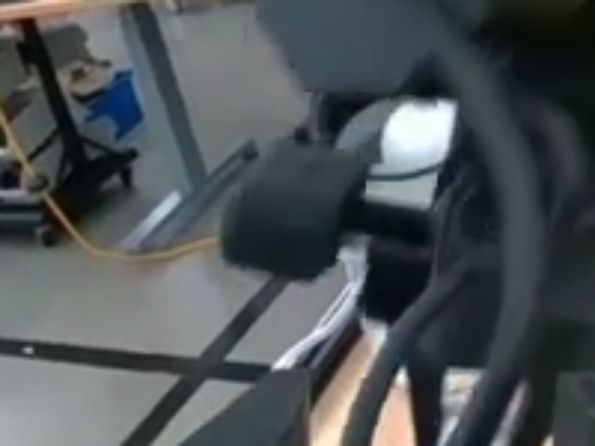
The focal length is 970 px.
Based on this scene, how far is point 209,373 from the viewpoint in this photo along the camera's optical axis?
2206mm

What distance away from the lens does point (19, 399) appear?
7.593 ft

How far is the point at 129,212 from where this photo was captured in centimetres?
313.0

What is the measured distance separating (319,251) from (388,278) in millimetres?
28

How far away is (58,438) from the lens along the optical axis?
2.124 m

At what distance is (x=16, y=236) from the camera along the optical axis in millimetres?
3204

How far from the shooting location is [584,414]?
0.093 meters

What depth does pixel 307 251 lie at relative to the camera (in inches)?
11.63

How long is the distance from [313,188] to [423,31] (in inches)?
3.86

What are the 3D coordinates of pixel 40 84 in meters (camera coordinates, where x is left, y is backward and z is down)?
(0.794, -3.047, -0.428)

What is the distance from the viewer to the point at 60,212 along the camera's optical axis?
3008mm

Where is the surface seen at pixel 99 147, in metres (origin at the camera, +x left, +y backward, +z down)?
(0.655, -3.262, -0.251)

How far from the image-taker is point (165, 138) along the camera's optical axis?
3.103 m

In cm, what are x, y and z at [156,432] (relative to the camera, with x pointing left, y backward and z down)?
(29.8, -205.6, 44.7)
